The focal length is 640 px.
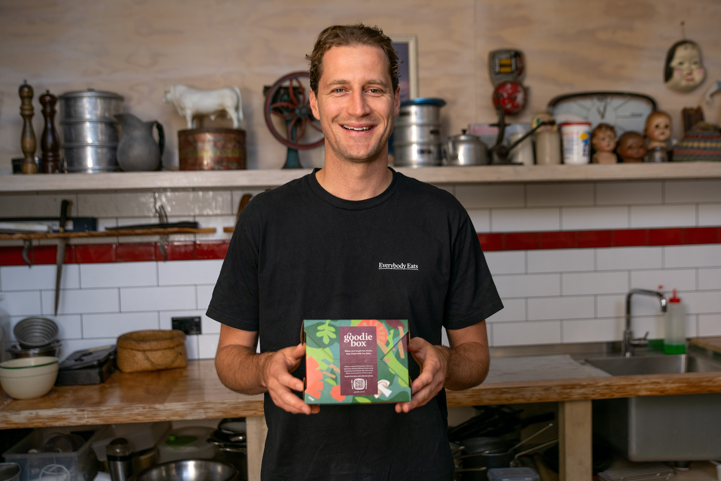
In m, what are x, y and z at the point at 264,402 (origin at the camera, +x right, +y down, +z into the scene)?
(-0.25, 0.42, 1.67)

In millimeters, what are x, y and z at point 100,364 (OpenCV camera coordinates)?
(-964, 459, 2412)

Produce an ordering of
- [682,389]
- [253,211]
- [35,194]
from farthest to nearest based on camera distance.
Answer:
[35,194] > [682,389] > [253,211]

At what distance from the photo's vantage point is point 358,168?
1.40 meters

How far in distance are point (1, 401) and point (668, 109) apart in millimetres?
2909

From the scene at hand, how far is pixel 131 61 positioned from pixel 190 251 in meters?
0.82

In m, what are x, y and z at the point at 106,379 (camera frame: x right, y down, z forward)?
(-0.95, 0.52, 2.43)

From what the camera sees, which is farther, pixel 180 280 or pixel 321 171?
pixel 180 280

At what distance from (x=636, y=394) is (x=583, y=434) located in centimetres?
23

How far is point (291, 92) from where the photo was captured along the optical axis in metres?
2.59

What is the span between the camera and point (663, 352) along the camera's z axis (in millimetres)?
2819

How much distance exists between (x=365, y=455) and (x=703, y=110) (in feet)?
7.81

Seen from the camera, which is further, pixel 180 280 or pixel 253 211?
pixel 180 280

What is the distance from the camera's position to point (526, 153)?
2.59 metres

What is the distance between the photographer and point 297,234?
4.62 feet

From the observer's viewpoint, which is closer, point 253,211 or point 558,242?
point 253,211

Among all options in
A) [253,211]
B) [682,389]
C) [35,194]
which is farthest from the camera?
[35,194]

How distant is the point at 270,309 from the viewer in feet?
4.62

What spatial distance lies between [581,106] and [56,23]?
223 centimetres

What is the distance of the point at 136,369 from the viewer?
251 cm

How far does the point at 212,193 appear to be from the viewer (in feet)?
8.95

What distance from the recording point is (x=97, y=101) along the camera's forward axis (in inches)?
96.9

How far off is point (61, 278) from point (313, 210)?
67.3 inches
